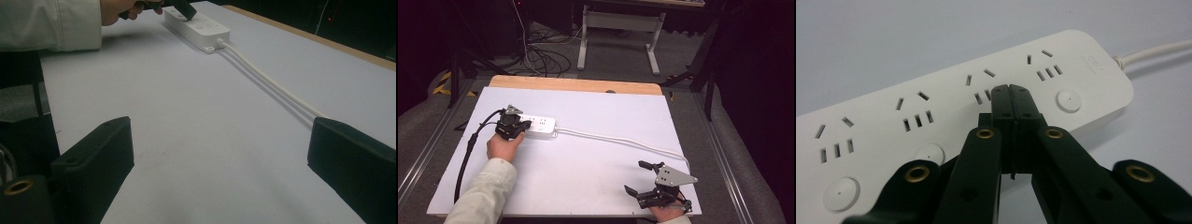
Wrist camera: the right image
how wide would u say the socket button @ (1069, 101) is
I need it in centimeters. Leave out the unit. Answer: 1.5
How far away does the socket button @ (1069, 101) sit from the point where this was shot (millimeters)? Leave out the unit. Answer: 122
